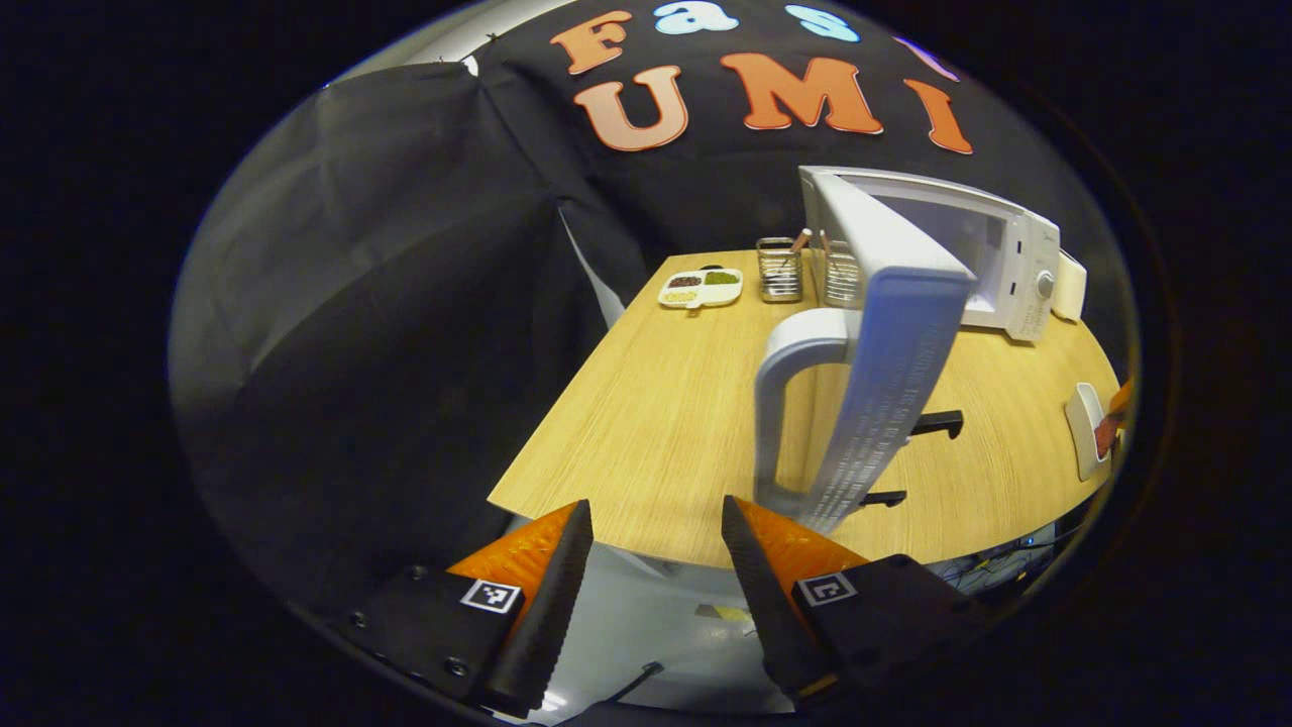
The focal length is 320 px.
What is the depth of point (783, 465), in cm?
27.0
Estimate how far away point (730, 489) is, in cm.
26.6
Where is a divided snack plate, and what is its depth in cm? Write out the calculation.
Pixel: (701, 287)
Edge pixels: (659, 294), (742, 283)
Apparent span = √((742 − 659)² + (294 − 283)²) = 84 px
Physical span ≈ 16.3 cm
Depth = focal length × physical span / apparent span = 320 × 16.3 / 84 = 62.1 cm
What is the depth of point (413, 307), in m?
0.51
